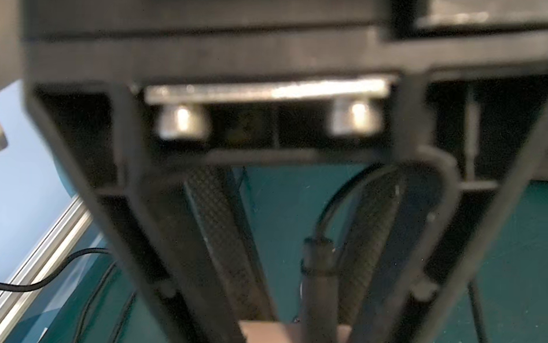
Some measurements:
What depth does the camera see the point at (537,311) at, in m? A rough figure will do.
About 0.30 meters.
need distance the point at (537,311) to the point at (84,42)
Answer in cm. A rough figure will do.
About 35 centimeters.
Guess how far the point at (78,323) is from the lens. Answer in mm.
About 465 millimeters.
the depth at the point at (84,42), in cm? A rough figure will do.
About 5 centimeters.
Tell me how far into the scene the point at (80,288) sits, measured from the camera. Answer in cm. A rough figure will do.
About 52 centimeters.
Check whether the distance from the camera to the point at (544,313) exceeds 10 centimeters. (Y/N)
Y.
